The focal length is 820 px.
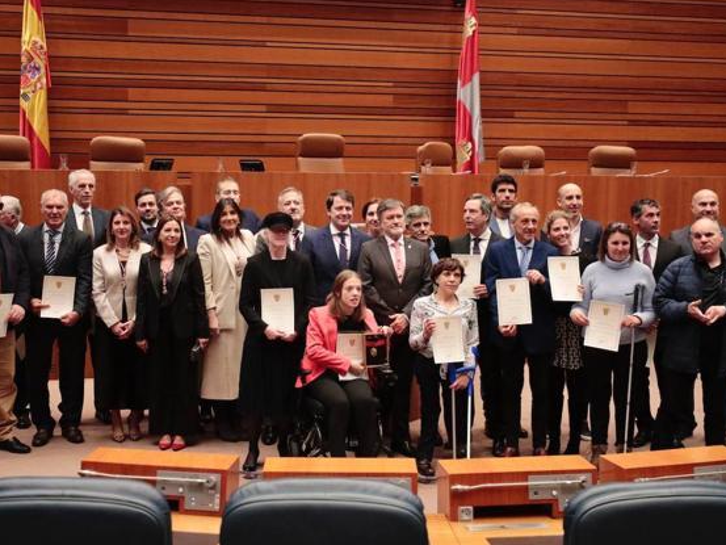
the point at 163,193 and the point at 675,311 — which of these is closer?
the point at 675,311

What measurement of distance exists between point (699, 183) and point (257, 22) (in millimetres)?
4711

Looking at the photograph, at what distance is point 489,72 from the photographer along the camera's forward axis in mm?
9276

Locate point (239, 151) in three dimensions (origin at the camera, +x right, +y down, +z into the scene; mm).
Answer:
(-1336, -1307, 8866)

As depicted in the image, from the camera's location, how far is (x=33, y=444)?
4.97m

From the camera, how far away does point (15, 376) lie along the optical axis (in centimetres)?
546

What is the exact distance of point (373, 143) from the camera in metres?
9.21

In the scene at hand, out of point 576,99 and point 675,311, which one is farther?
point 576,99

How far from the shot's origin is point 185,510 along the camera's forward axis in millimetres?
2394

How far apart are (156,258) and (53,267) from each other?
26.8 inches

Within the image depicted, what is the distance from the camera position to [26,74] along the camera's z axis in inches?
312

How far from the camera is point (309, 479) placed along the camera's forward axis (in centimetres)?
150

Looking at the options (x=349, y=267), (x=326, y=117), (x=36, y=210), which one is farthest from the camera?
(x=326, y=117)

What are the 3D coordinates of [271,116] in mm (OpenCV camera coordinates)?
(-996, -1694, 8888)

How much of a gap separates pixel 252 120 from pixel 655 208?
4.95 m

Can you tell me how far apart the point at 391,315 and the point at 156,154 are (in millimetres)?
4873

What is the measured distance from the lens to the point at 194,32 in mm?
8573

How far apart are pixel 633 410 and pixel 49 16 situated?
6.74 meters

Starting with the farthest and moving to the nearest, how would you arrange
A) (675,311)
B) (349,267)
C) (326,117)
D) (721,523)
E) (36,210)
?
(326,117) > (36,210) > (349,267) > (675,311) > (721,523)

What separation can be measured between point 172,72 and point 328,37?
1721mm

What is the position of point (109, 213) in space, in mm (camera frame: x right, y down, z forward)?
(-1741, -406, 5610)

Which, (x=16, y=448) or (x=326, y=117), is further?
(x=326, y=117)

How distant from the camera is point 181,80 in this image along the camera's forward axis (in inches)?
340
